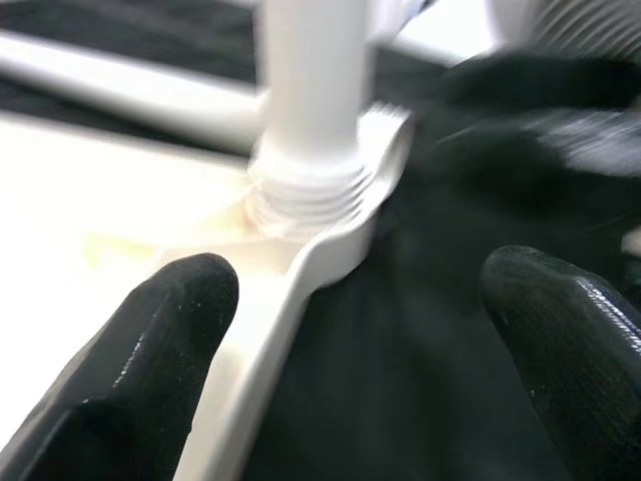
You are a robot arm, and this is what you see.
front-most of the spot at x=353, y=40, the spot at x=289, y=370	the spot at x=353, y=40
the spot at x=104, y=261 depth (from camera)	18.5cm
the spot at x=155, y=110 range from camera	26.2cm
